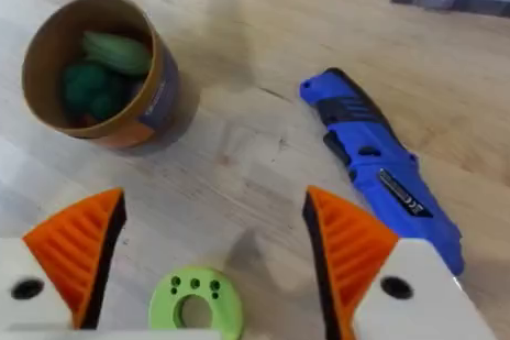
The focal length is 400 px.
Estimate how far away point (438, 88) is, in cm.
36.5
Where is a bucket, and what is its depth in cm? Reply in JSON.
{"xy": [101, 13], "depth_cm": 39.7}
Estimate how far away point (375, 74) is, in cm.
38.4
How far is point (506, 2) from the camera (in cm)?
34.4
